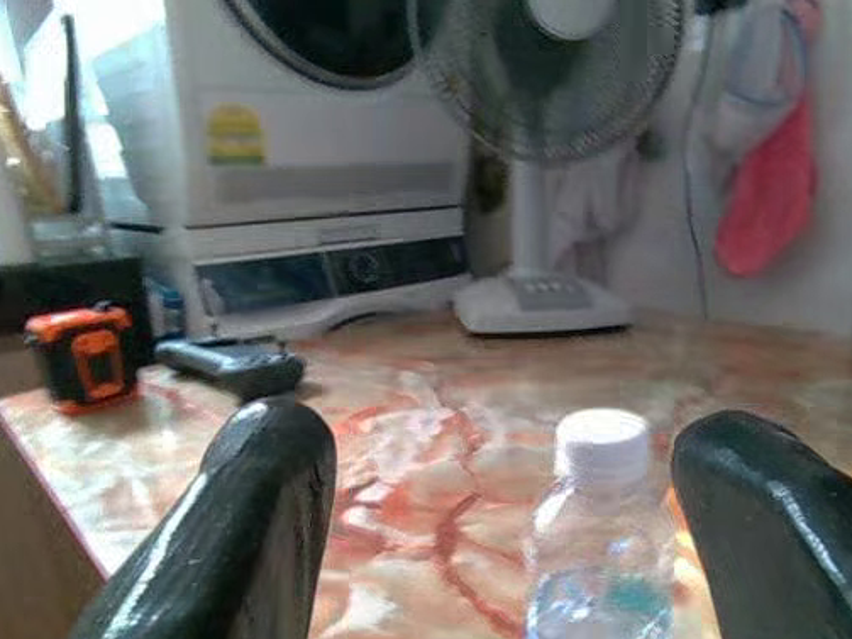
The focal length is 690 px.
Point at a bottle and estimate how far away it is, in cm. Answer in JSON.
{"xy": [597, 600], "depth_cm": 22.6}
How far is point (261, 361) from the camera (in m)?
0.687
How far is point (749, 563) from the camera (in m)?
0.081
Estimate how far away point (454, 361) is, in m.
0.801
